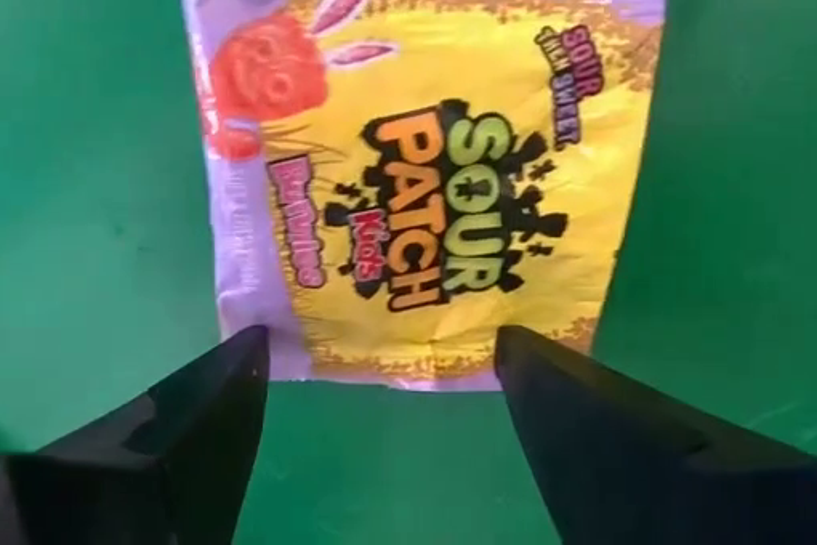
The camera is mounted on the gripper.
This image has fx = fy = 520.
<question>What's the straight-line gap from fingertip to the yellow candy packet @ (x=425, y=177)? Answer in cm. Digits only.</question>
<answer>4.1</answer>
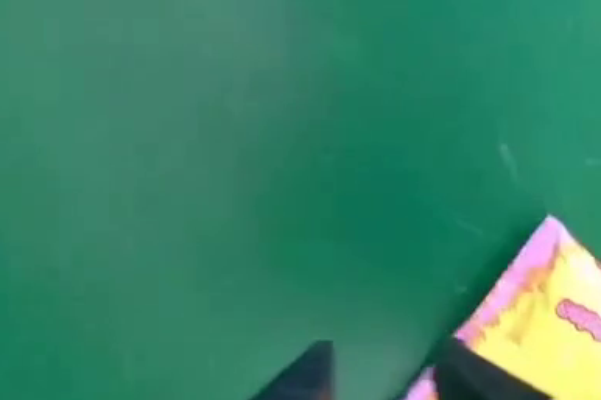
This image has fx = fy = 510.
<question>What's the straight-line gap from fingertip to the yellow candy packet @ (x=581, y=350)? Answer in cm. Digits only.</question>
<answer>7.2</answer>
